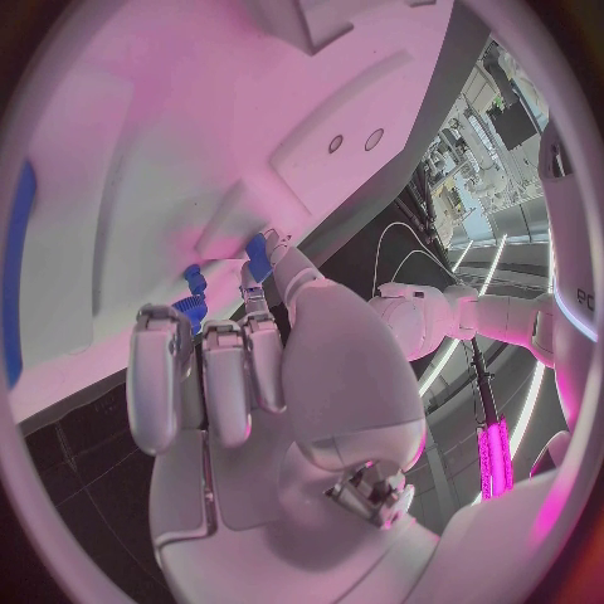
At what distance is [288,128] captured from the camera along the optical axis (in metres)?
0.07

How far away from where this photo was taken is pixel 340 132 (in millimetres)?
88

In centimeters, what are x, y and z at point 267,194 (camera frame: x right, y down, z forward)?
(-2.0, -5.8, 10.5)

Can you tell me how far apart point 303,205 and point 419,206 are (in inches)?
25.88

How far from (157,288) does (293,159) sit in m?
0.12

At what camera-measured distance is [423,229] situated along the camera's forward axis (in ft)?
1.79

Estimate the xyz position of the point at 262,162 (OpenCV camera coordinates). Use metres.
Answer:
(-0.019, -0.062, 0.082)

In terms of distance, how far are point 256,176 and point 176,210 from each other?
0.05 metres

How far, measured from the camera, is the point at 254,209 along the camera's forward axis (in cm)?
10.6

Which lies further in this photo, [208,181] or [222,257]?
[222,257]

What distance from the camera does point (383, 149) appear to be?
140 millimetres

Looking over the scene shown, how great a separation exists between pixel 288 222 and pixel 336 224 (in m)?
0.17

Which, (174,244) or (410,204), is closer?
(174,244)

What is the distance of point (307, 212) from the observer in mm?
166

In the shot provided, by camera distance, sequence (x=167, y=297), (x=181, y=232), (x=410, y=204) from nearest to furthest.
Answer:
1. (x=181, y=232)
2. (x=167, y=297)
3. (x=410, y=204)

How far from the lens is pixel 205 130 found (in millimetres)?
47

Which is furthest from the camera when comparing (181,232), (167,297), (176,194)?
(167,297)

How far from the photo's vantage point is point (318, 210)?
183 millimetres

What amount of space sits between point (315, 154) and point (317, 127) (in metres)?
0.02

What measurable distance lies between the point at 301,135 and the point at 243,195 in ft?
0.14

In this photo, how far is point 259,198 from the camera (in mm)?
102

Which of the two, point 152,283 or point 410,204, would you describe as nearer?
point 152,283

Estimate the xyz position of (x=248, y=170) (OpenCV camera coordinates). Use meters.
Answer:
(-0.026, -0.057, 0.080)
